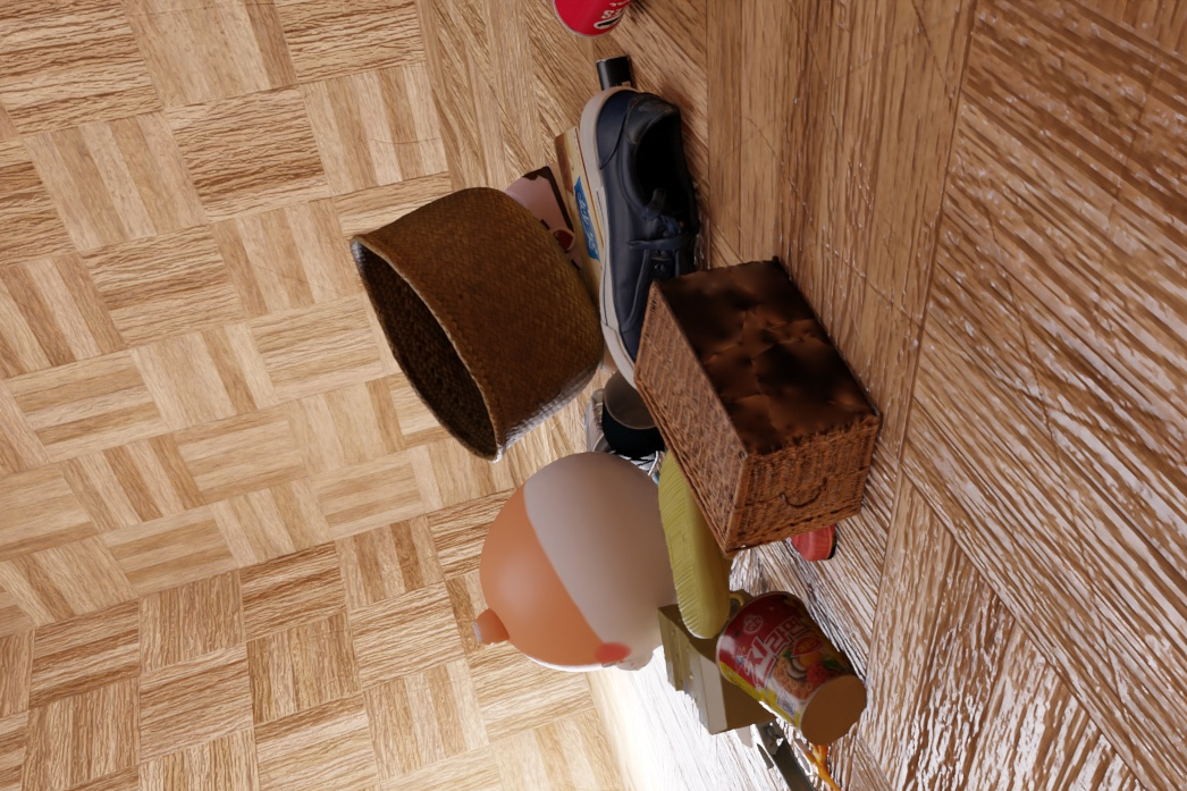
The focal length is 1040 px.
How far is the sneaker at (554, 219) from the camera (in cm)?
137.0
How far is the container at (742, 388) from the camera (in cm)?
77.1
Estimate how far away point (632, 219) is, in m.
0.891
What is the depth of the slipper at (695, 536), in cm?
94.8
